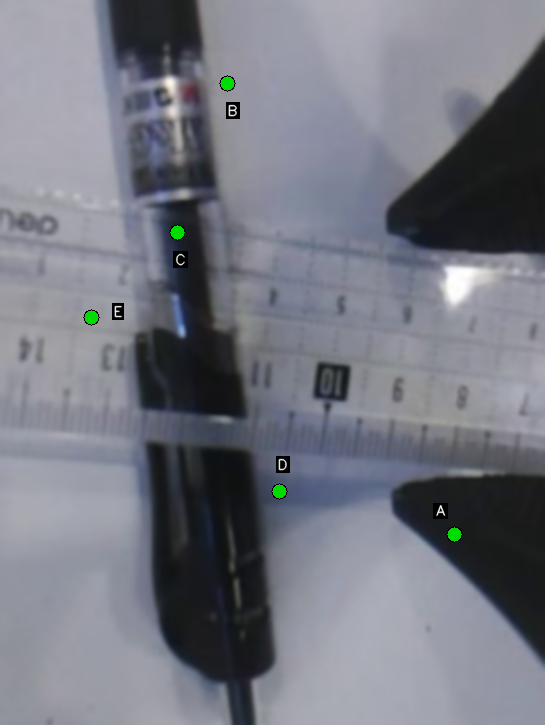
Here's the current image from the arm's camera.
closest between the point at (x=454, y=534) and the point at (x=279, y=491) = The point at (x=454, y=534).
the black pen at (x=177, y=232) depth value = 4.2 inches.
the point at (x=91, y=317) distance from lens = 4.1 inches.
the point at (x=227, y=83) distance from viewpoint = 4.5 inches.
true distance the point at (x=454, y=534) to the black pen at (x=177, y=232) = 2.0 inches.
